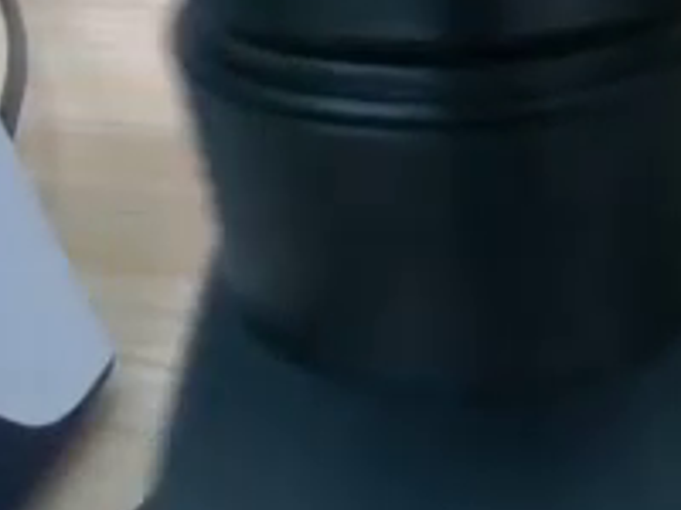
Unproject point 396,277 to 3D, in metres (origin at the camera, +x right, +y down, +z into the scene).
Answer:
(0.003, 0.001, 0.060)

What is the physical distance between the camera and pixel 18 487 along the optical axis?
7.79 inches

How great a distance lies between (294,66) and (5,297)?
0.150 m

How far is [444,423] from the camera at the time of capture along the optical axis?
0.207 feet

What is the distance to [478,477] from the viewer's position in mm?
60

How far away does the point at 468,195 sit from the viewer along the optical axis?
5.6cm

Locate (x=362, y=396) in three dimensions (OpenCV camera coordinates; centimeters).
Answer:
(0.1, 0.8, 6.6)

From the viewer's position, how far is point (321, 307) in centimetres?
6.4

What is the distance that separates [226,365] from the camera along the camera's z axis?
7.0cm

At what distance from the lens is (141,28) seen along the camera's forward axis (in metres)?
0.386

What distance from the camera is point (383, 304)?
6.2 cm
